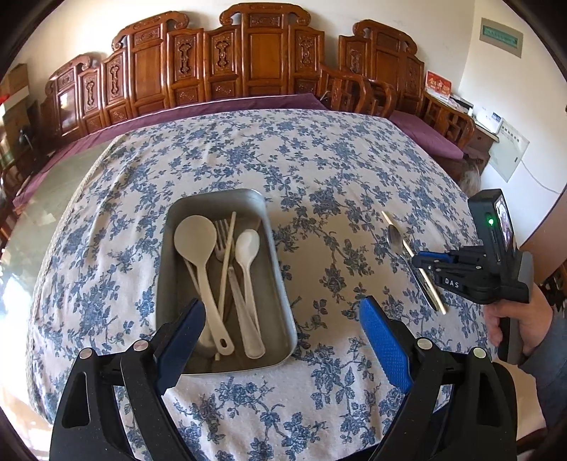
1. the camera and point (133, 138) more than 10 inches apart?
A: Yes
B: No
A
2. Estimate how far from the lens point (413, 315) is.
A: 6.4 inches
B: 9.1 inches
B
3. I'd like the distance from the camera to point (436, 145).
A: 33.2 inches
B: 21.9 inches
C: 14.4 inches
A
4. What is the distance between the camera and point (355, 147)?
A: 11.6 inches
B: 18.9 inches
B
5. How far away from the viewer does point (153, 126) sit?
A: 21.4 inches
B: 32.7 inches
A
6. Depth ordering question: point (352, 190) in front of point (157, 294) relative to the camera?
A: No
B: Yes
A
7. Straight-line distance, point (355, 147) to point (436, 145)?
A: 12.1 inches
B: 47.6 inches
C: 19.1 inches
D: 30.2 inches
D
